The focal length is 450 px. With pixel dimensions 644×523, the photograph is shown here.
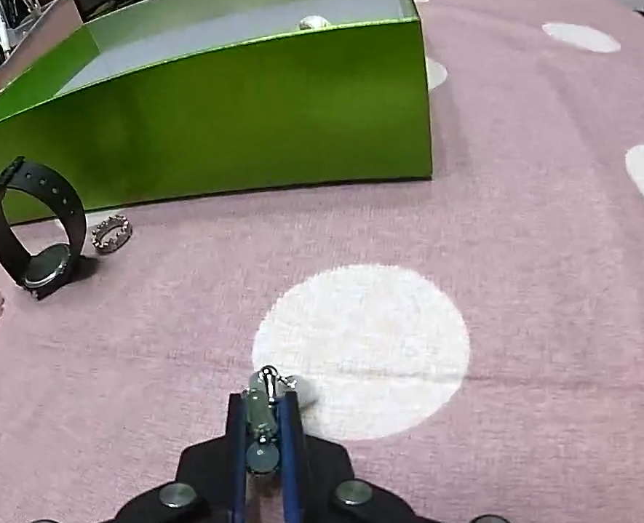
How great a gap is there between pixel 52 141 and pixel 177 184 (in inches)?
2.82

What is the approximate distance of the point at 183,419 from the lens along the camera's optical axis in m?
0.137

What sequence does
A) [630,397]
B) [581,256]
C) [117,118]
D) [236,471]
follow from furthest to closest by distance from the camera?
[117,118], [581,256], [630,397], [236,471]

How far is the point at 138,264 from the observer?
0.635 ft

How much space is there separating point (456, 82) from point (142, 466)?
10.42 inches

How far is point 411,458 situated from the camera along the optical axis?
117 millimetres

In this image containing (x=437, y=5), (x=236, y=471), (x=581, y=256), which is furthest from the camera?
(x=437, y=5)

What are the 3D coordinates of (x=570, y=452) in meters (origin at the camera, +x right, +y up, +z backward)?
(0.075, -0.053, -0.108)

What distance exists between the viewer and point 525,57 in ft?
0.904

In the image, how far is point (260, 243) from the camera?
0.188 m

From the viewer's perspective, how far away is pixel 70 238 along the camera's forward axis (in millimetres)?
176

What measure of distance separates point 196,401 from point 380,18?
1.035ft

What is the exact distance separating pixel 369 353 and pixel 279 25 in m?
0.297

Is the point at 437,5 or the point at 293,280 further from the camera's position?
the point at 437,5

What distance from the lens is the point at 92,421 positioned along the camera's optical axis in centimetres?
14.0

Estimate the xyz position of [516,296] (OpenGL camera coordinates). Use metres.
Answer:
(0.069, -0.011, -0.148)

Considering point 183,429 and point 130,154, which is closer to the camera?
point 183,429

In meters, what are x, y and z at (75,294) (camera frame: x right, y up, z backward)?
(-0.115, -0.015, -0.188)

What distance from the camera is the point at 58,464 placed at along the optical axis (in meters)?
0.128

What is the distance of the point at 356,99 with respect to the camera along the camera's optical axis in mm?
170

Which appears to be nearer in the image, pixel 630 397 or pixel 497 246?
pixel 630 397

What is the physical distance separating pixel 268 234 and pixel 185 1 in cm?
25.8

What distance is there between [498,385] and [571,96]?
203mm
